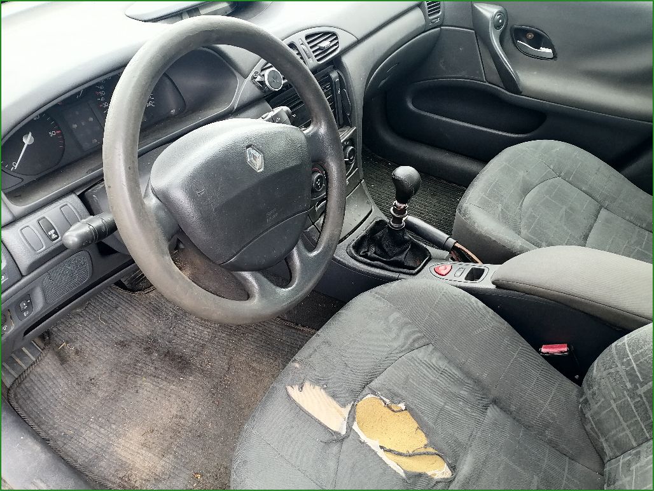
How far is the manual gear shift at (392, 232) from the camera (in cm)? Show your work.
Edge pixels: (401, 166), (401, 272)
True size ≈ 20.5 cm
Size in pixels = 272 − 166 = 106 px
Focal length ≈ 490 px
Depth = focal length × true size ÷ size in pixels = 490 × 20.5 ÷ 106 = 94.8 cm
